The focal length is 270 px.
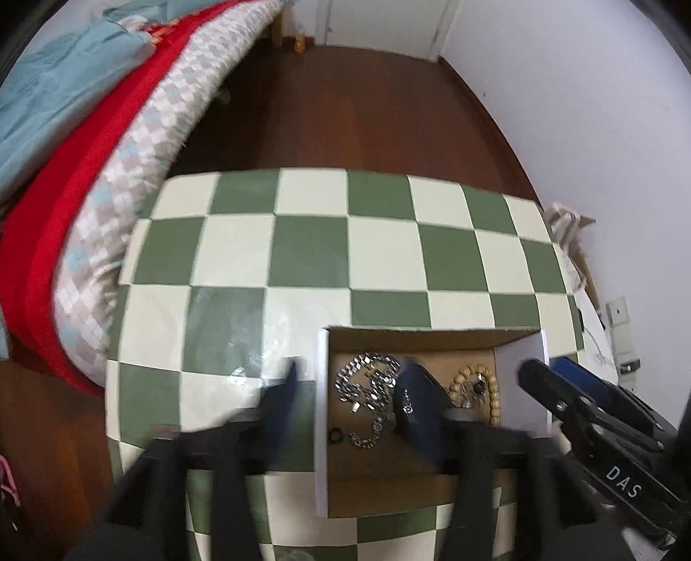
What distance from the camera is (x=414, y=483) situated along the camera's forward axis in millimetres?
159

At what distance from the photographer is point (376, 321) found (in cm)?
23.0

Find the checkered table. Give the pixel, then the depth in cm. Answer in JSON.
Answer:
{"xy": [312, 249], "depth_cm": 24.9}

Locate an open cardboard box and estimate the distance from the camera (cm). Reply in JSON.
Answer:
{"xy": [418, 335], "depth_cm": 17.0}

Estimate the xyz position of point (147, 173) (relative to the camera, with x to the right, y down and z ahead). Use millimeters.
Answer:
(-279, -156, 287)

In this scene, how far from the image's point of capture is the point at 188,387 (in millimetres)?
186

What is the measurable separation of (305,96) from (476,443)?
1356mm

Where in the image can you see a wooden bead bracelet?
(477, 390)

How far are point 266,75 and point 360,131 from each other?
729 mm

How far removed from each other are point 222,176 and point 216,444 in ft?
0.938

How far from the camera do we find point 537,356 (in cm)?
17.1

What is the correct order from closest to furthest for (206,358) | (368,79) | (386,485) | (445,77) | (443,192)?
(386,485)
(206,358)
(443,192)
(368,79)
(445,77)

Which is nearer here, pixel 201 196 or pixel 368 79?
pixel 201 196

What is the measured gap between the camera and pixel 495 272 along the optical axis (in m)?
0.268

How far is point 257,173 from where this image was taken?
277 millimetres

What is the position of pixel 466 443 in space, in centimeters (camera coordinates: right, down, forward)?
(3.7, 4.9, 6.5)

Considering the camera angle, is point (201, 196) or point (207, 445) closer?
point (207, 445)

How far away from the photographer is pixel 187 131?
0.368 meters

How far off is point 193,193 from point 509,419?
0.394m

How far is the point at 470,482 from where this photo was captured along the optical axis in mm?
49
